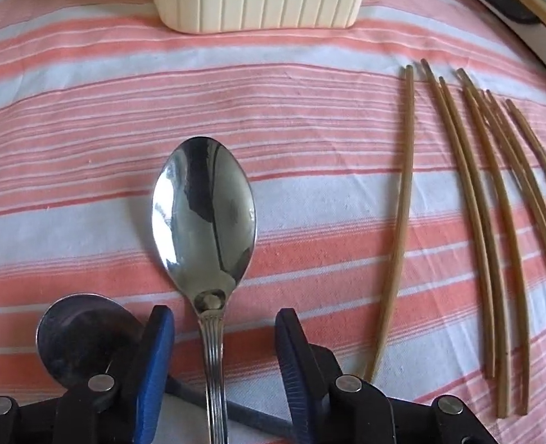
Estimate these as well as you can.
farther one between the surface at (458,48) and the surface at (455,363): surface at (458,48)
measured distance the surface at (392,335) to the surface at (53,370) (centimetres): 12.6
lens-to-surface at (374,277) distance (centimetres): 14.4
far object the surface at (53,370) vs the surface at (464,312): surface at (464,312)
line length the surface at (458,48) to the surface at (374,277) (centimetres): 28.4
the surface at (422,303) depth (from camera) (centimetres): 14.2
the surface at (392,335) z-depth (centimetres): 13.3
